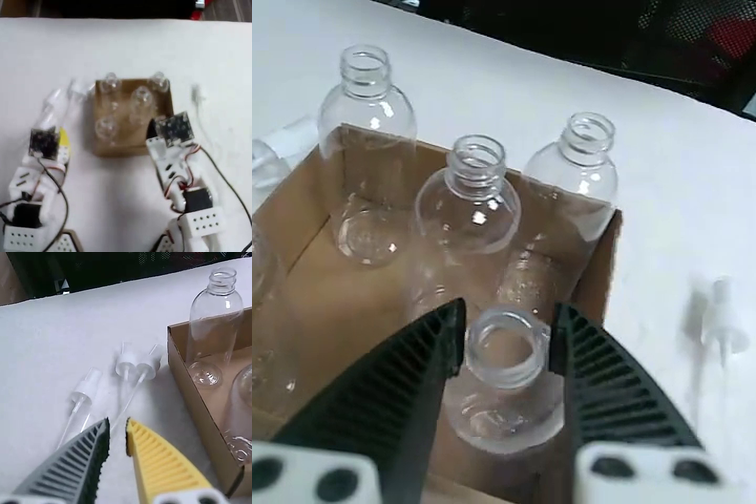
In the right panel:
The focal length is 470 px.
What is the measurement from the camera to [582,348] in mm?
115

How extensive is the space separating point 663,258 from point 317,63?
0.323m

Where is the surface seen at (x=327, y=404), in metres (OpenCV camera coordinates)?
(-0.035, 0.031, 0.094)

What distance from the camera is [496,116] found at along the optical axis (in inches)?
15.84

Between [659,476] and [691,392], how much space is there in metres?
0.213

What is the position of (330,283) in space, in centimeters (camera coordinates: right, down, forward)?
(-9.4, 1.7, 25.8)

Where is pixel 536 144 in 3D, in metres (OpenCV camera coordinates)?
(0.027, -0.088, 0.387)

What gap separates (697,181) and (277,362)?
1.092 feet

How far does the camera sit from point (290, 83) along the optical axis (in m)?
0.375

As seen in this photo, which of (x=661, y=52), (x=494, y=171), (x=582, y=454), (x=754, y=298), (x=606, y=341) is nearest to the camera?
(x=582, y=454)

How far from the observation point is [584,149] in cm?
19.2

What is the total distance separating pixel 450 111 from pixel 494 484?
288mm

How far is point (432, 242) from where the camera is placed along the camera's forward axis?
0.633 feet

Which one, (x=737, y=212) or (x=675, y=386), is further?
(x=737, y=212)

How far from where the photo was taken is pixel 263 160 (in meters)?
0.313

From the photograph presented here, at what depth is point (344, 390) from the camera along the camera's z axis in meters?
0.099

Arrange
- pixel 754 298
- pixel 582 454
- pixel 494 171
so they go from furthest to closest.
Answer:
pixel 754 298, pixel 494 171, pixel 582 454

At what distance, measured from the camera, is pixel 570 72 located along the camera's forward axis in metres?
0.468

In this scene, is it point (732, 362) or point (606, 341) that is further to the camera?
point (732, 362)

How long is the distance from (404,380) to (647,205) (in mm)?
296

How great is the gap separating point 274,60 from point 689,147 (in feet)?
1.183

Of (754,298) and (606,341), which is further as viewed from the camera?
(754,298)

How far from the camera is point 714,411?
0.264 m
